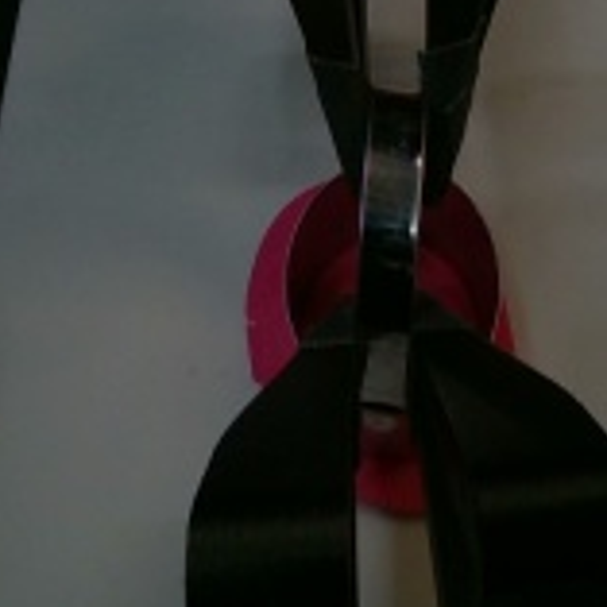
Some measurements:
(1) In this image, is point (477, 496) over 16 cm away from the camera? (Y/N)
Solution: N
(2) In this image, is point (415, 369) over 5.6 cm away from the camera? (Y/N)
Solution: Y
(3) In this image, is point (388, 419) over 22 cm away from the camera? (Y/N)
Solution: N
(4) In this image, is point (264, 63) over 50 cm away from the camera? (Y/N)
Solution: N
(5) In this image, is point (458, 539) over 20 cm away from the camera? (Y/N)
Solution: N
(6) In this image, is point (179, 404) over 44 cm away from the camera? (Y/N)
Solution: N
